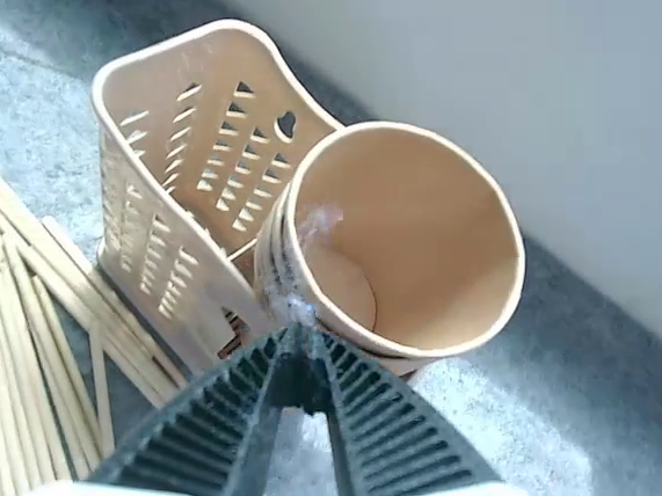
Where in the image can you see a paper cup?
(417, 239)

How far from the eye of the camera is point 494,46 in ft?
1.092

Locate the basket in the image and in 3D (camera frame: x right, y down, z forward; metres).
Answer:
(186, 158), at (-0.074, -0.046, 0.267)

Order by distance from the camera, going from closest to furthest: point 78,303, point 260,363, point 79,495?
point 79,495
point 260,363
point 78,303

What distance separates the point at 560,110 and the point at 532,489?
0.845 ft

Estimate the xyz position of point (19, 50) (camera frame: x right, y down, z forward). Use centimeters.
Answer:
(-19.5, -12.4, 32.8)

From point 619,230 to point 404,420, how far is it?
0.371 meters

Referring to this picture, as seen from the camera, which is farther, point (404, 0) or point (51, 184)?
point (404, 0)

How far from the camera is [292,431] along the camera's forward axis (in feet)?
1.020

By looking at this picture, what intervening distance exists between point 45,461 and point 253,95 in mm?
199

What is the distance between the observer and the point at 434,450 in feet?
0.284

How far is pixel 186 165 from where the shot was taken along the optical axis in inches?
10.77

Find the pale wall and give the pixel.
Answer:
[475, 43]

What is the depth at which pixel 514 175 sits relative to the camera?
0.405m

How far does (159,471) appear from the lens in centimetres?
8.2

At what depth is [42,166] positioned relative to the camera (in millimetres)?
308

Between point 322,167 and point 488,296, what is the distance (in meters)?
0.069

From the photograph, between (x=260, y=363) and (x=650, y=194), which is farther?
(x=650, y=194)

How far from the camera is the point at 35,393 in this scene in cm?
26.2

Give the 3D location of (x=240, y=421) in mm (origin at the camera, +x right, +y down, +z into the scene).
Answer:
(-16, 31, 95)
